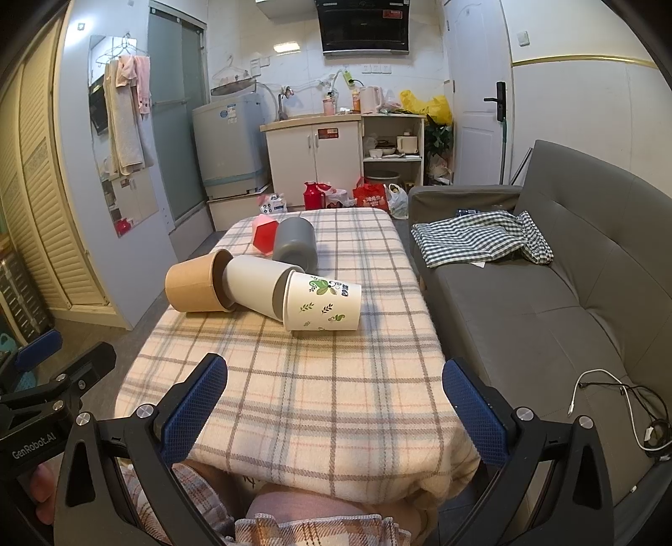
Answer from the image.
Working left-to-right across the frame, which of the brown paper cup @ (x=194, y=287) and the white cup @ (x=316, y=302) gets handled last, the white cup @ (x=316, y=302) or the brown paper cup @ (x=194, y=287)?
the white cup
Trading the positions of the brown paper cup @ (x=194, y=287) and the white cup @ (x=316, y=302), which of them, the white cup @ (x=316, y=302) or the brown paper cup @ (x=194, y=287), moves to the right?
the brown paper cup
